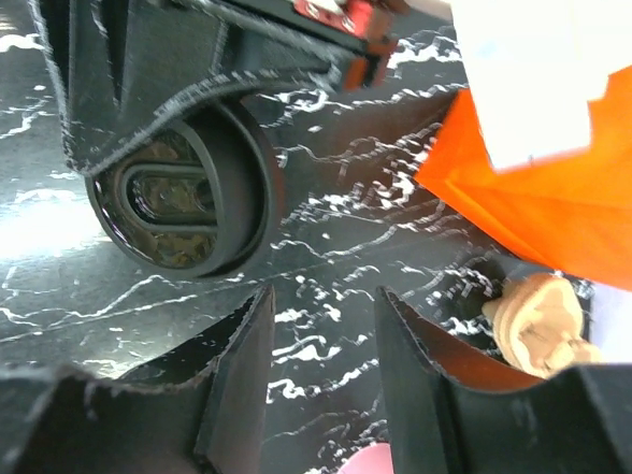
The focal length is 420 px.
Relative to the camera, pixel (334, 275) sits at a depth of 42.7cm.
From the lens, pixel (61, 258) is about 33.0cm away.
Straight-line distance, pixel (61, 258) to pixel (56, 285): 2.2cm.
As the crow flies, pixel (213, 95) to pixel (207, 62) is 0.9cm.
